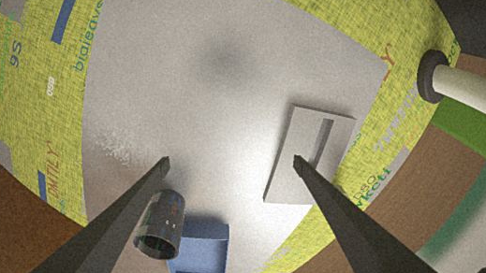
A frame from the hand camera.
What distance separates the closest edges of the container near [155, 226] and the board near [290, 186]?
4.5 in.
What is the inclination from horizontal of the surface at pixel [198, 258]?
0°.
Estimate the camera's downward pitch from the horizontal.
64°.
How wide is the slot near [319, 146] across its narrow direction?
0.7 in.
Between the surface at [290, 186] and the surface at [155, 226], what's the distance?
7.2 in.
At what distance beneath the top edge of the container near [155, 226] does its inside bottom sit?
3.3 in.
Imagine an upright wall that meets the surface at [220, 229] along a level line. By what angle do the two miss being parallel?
0°.
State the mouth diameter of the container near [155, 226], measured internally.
2.1 in.
